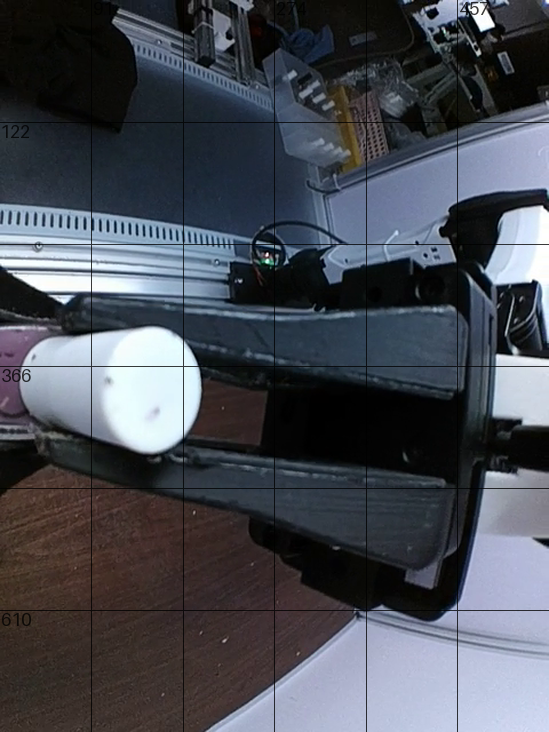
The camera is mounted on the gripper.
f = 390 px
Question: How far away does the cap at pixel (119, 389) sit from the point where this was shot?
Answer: Around 1.6 in.

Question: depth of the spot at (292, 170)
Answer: Around 29.3 in.

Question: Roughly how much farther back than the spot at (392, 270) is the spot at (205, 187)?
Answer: Around 18.7 in.

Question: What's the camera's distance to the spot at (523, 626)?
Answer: Around 22.3 in.

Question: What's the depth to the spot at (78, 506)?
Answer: Around 15.7 in.

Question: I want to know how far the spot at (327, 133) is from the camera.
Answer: Around 30.0 in.

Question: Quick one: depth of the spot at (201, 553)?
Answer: Around 20.3 in.

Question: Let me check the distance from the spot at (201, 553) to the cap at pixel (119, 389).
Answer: Around 21.7 in.

